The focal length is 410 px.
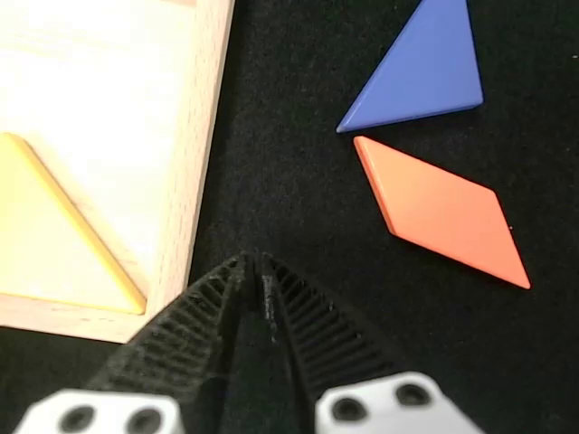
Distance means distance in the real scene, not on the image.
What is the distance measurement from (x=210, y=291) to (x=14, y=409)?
0.090 metres

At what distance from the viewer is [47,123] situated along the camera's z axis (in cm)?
13.6

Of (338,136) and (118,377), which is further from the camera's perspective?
(338,136)

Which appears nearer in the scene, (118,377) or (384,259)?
(118,377)

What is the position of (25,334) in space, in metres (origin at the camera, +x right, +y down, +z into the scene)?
(-0.092, 0.039, 0.137)

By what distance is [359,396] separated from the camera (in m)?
0.075

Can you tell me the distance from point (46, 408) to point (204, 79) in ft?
0.336

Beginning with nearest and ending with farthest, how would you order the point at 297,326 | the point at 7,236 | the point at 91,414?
the point at 91,414 < the point at 297,326 < the point at 7,236

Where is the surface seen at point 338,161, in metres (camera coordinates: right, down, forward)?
(0.014, -0.020, 0.142)

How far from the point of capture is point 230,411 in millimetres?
142

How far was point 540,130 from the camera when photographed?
0.480 feet

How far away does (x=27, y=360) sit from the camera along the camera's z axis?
138 mm

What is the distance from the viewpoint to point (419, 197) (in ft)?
0.447

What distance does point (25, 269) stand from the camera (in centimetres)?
13.4

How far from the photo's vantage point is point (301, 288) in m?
0.113

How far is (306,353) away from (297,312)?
0.015m

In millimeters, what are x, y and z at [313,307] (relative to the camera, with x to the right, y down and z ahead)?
(4, 23, 105)

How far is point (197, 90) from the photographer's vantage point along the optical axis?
0.443 feet

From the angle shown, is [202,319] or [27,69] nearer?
[202,319]

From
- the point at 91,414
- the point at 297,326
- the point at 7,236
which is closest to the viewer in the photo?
the point at 91,414

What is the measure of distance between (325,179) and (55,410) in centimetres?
10.0

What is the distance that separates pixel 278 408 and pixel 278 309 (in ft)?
0.178
